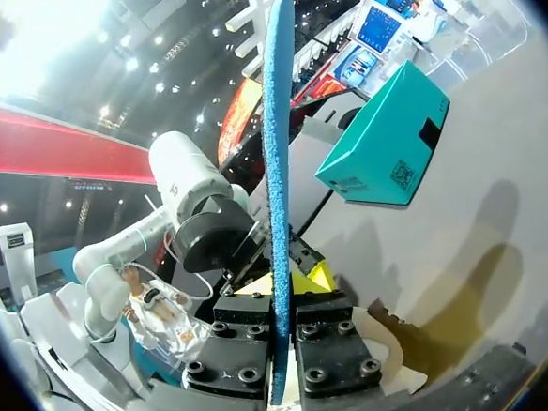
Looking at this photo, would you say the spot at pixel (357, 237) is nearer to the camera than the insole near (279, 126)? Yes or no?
no

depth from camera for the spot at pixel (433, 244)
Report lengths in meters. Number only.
0.187

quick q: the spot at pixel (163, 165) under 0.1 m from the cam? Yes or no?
no

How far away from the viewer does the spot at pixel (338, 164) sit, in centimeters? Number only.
37.8

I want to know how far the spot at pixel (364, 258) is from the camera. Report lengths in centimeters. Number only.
32.9

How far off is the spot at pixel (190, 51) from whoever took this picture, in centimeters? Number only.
424.8

